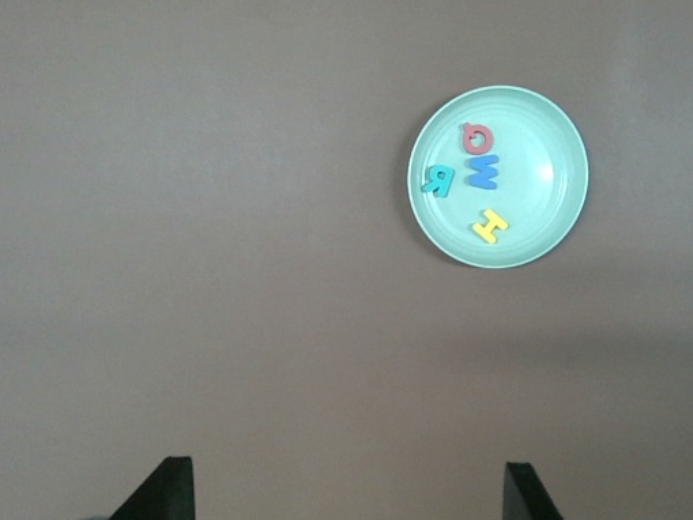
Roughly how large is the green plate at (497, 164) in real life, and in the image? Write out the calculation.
Real span ≈ 19.9 cm
Opposite edges: (498, 86), (498, 267)
Apparent span = 267 − 86 = 181 px
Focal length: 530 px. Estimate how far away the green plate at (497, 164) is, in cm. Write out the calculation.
Distance from the camera = focal length × real span ÷ apparent span = 530 × 19.9 ÷ 181 = 58.3 cm
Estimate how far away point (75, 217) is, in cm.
63.0
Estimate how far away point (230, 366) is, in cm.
65.6
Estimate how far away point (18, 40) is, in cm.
59.8
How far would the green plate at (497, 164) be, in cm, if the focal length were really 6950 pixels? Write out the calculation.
Distance from the camera = focal length × real span ÷ apparent span = 6950 × 19.9 ÷ 181 = 764.1 cm
